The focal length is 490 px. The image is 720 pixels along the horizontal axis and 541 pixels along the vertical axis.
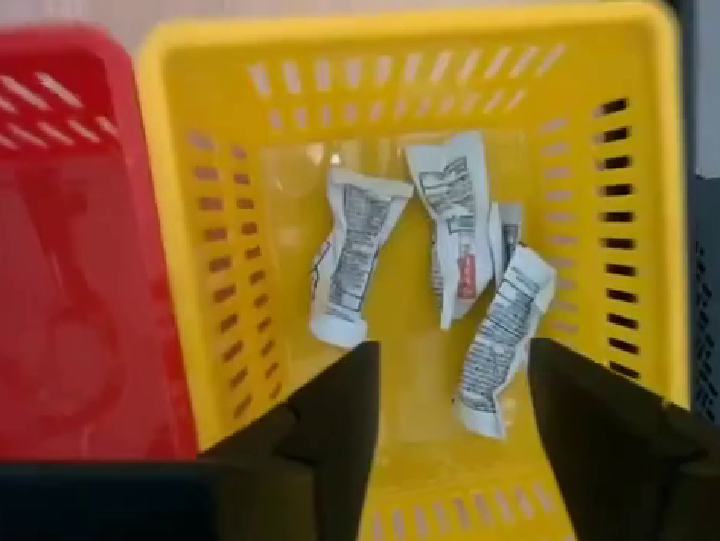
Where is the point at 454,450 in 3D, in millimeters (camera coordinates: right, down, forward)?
(32, 61, 165)

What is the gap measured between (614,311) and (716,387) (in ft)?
1.49

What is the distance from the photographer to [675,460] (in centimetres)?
5.4

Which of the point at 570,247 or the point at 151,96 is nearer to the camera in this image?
the point at 151,96

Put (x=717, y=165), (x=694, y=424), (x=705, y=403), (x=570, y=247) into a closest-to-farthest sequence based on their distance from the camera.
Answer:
1. (x=694, y=424)
2. (x=570, y=247)
3. (x=705, y=403)
4. (x=717, y=165)

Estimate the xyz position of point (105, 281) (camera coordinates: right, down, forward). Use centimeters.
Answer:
(-7.6, 0.3, 15.5)

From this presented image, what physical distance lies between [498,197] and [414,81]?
5.1cm

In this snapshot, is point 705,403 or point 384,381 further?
point 705,403

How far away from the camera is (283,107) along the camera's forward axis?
0.13 meters

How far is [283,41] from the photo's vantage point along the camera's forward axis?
0.327 feet

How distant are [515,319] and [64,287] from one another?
136 mm

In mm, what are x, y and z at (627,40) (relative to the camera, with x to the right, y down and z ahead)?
(61, -52, 107)

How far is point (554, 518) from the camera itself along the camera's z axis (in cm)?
14.8

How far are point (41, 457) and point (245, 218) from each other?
100mm

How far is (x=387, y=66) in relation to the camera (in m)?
0.11

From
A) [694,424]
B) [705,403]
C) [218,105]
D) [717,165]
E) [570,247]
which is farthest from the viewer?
[717,165]

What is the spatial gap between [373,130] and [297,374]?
0.08 meters

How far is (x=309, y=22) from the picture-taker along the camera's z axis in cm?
9.9

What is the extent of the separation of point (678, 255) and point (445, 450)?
0.10 meters

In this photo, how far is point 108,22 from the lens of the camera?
5.83 inches

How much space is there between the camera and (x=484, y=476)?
0.17 meters

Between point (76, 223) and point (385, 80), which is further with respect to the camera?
point (76, 223)

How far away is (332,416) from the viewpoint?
7.0 cm
